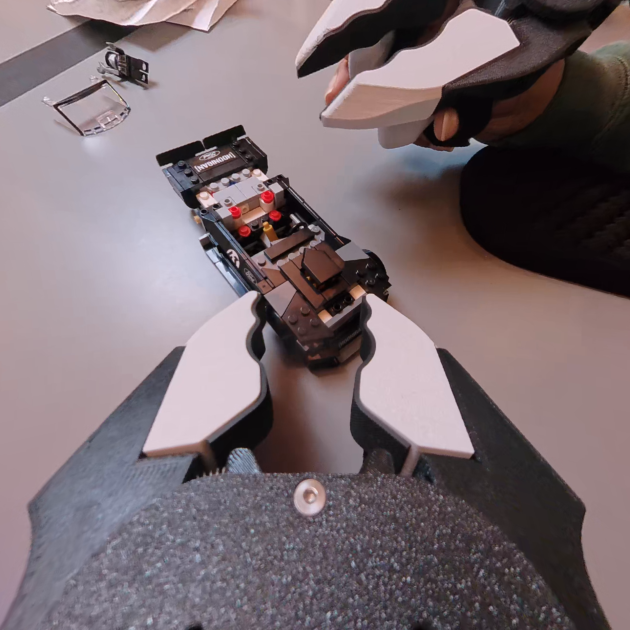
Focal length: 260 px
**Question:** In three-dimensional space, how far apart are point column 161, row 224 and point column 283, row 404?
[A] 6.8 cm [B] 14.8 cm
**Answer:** B

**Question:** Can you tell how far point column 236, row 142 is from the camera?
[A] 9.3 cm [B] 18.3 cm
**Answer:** B

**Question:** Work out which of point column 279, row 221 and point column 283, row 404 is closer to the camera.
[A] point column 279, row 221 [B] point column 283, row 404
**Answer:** B

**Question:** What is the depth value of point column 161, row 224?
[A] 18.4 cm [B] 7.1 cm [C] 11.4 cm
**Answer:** A

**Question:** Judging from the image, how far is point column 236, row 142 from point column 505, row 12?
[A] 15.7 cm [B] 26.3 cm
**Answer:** A

